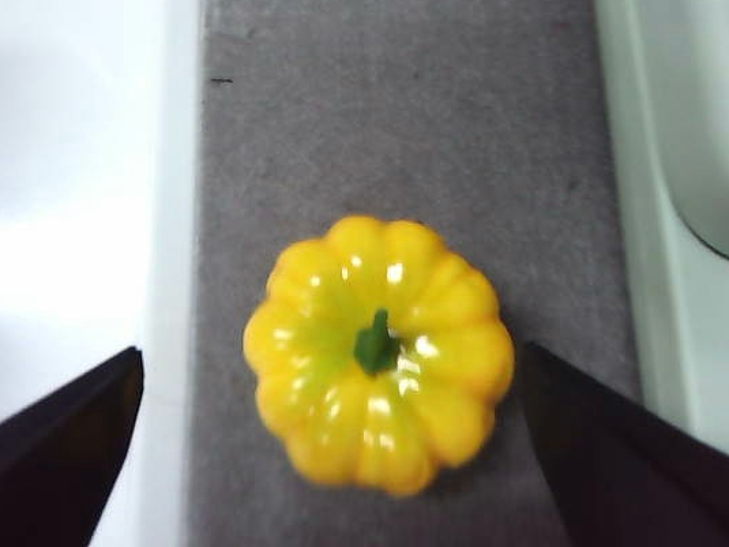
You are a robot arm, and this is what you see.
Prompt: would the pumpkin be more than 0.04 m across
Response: yes

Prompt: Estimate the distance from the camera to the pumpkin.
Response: From the viewpoint of this photo, the pumpkin is 0.165 m away.

